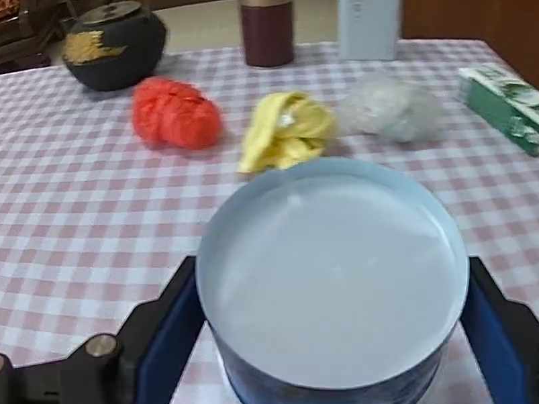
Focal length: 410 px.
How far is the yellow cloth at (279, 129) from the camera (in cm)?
33.3
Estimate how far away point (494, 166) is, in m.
0.35
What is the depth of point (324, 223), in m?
0.11
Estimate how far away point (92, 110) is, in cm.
42.8
